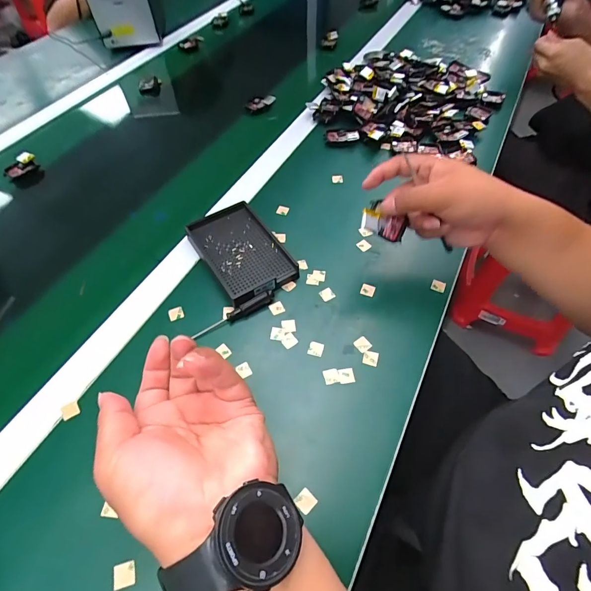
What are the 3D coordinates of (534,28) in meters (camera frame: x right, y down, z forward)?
(0.534, -0.598, 0.810)

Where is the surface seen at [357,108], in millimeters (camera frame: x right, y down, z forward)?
(104, -315, 611)

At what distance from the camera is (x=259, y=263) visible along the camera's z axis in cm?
44.3

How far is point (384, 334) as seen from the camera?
16.05 inches

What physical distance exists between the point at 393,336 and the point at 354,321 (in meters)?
0.047

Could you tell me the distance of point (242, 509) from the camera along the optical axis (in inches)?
6.86

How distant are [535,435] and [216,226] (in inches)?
15.71

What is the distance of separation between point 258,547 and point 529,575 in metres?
0.150

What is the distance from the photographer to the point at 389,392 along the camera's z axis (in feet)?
1.204

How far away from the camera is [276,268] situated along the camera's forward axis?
1.438 feet

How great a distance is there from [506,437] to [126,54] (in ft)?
3.471

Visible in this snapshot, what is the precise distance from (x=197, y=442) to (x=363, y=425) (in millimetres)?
184

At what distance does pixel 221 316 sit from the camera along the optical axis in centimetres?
41.5

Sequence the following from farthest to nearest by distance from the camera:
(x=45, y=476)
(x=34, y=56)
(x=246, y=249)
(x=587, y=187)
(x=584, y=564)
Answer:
(x=34, y=56), (x=587, y=187), (x=246, y=249), (x=45, y=476), (x=584, y=564)

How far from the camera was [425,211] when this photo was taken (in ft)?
1.192

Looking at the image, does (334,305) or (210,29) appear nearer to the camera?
(334,305)

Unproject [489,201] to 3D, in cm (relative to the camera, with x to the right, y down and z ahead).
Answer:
(18.4, -8.9, 34.4)

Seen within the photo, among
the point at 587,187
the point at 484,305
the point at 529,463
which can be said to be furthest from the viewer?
the point at 484,305

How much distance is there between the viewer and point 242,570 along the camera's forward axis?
16.0cm

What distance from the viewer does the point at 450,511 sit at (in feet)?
0.967

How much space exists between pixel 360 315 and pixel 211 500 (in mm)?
281

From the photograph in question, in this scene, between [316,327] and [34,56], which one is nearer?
[316,327]

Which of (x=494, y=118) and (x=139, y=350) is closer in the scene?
(x=139, y=350)
